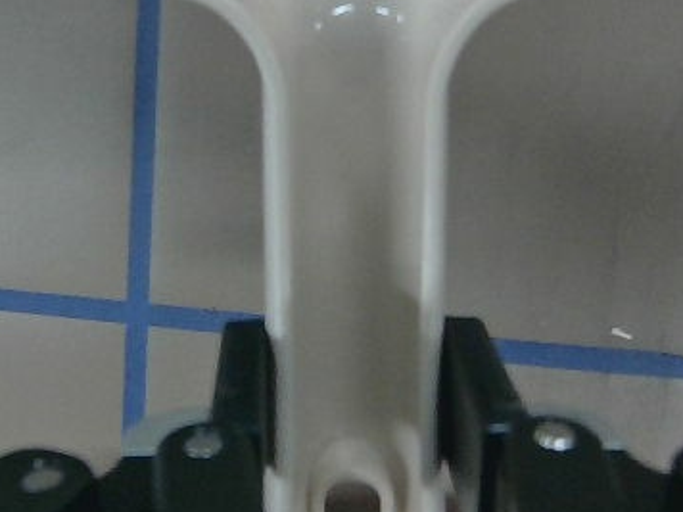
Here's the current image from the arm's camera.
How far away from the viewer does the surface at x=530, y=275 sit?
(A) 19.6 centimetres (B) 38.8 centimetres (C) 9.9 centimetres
B
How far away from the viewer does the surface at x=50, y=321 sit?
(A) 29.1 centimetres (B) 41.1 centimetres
B
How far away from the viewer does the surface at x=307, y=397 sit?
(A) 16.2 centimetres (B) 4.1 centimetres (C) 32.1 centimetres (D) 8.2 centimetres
A
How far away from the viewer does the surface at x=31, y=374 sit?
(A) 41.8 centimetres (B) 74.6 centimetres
A
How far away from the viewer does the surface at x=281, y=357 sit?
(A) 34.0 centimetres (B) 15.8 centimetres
B
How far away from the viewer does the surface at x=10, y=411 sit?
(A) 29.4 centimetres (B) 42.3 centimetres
B
